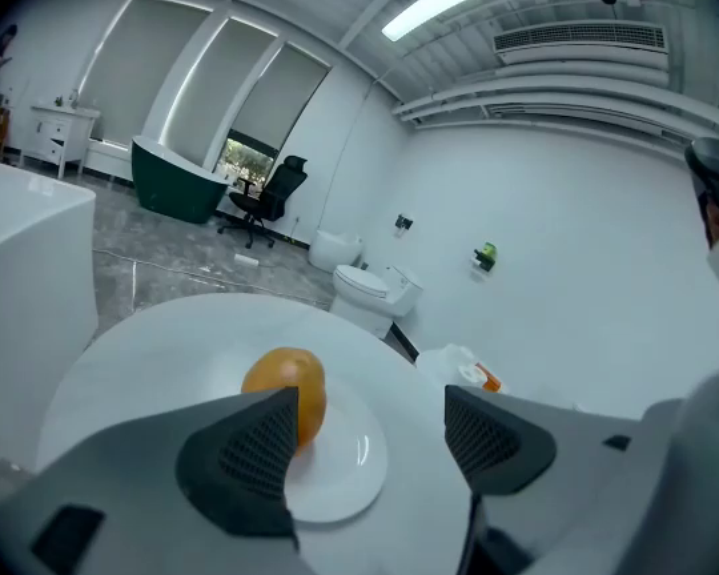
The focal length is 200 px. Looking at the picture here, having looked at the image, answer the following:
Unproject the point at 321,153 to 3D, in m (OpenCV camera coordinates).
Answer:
(-0.542, -1.841, 2.487)

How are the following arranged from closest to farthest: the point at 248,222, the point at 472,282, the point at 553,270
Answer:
1. the point at 553,270
2. the point at 472,282
3. the point at 248,222

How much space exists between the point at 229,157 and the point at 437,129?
2.83 metres

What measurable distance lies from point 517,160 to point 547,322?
1.46 m

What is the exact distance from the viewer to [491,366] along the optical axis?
118.1 cm

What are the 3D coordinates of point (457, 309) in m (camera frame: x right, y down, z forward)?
(0.799, 0.178, 1.525)

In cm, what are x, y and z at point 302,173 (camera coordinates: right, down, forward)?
(-67.9, -134.2, 218.2)

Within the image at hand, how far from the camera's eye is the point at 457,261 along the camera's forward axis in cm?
164.2

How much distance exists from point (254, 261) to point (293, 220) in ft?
4.00

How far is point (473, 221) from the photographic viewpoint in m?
1.60

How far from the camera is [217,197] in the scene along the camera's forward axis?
6.117ft

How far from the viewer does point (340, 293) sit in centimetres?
153.6

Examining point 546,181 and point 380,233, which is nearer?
point 546,181

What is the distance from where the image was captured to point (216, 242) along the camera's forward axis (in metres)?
1.75

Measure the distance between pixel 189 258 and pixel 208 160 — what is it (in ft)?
5.50

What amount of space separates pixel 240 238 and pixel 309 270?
0.89m

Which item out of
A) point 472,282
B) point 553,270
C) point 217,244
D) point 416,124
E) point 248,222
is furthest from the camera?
point 416,124

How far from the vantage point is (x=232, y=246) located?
186.5 centimetres

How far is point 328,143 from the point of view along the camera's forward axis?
2.44 m

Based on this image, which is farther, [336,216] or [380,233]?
[336,216]

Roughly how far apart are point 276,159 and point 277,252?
4.162ft

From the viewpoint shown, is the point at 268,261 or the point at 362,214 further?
the point at 362,214

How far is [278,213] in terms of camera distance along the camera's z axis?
7.183ft
